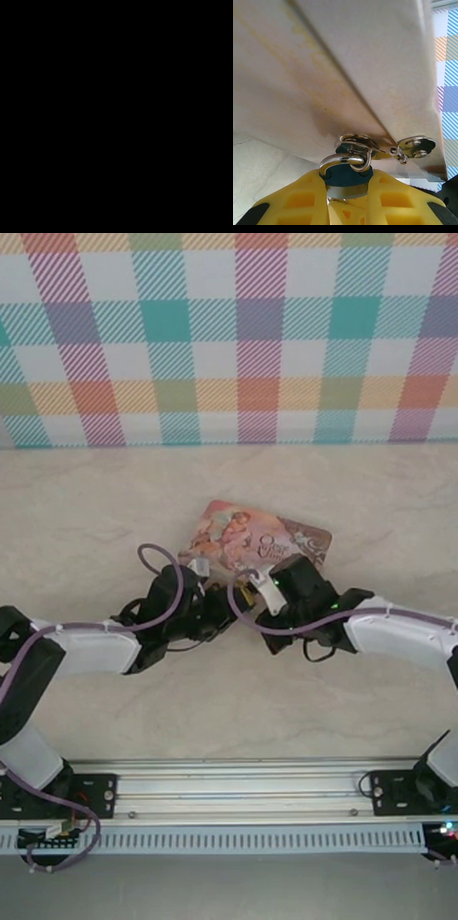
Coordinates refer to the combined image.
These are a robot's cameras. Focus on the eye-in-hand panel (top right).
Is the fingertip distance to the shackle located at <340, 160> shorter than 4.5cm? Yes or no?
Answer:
Yes
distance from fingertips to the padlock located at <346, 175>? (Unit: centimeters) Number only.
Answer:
1.2
